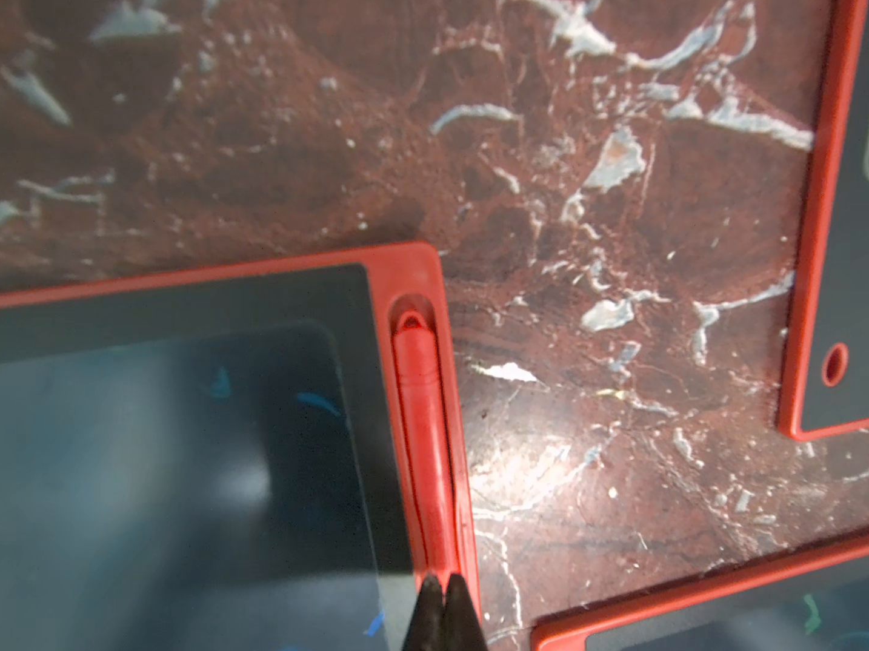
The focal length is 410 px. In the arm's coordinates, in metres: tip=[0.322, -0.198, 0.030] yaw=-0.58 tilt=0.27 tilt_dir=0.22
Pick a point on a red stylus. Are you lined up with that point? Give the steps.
Red stylus: at (421, 427)
Going straight down, the gripper lands at: (436, 567)
Gap right in the image ≈ -0.003 m
Gap up in the image ≈ 0.036 m
Image right, in the arm's axes = (cos(yaw), sin(yaw)) = (cos(-0.58), sin(-0.58)) = (0.836, -0.548)
Image up, in the arm's axes = (-sin(yaw), cos(yaw)) = (0.548, 0.836)
Move = gap right × image right + gap up × image up = -0.003 × (0.836, -0.548) + 0.036 × (0.548, 0.836) = (0.017, 0.032) m
Goal = tip + move = (0.322, -0.198) + (0.017, 0.032) = (0.339, -0.166) m
Distance to move = √(0.017² + 0.032²) = 0.036 m
Lined up (within 0.02 m)? 0.036 ≥ 0.02, so no
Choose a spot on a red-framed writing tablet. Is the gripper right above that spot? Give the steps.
Red-framed writing tablet: at (114, 470)
Going straight down, the gripper lands at: (436, 567)
Gap right in the image ≈ -0.069 m
Gap up in the image ≈ 0.030 m
Image right, in the arm's axes = (cos(yaw), sin(yaw)) = (cos(-0.58), sin(-0.58)) = (0.836, -0.548)
Image up, in the arm's axes = (-sin(yaw), cos(yaw)) = (0.548, 0.836)
Move = gap right × image right + gap up × image up = -0.069 × (0.836, -0.548) + 0.030 × (0.548, 0.836) = (-0.041, 0.063) m
Goal = tip + move = (0.322, -0.198) + (-0.041, 0.063) = (0.281, -0.135) m
Distance to move = √((-0.041)² + 0.063²) = 0.075 m
Lined up (within 0.02 m)? 0.075 ≥ 0.02, so no
